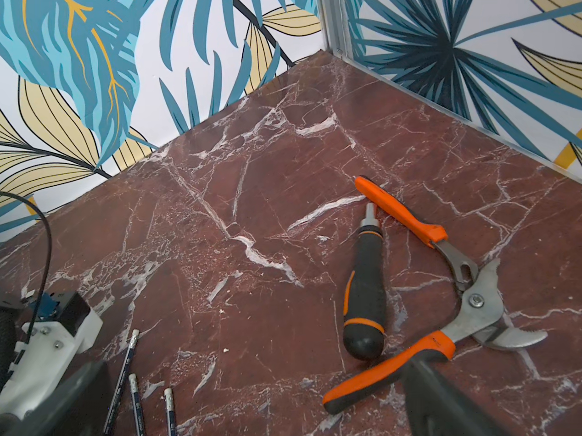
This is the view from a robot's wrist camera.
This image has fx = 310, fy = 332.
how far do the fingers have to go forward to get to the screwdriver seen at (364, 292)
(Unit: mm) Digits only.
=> 145
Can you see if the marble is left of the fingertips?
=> Yes.
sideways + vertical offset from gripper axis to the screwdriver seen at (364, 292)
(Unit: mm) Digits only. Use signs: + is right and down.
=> 93, 97
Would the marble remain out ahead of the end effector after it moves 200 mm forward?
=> Yes.
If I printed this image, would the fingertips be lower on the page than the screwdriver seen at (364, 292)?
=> Yes.
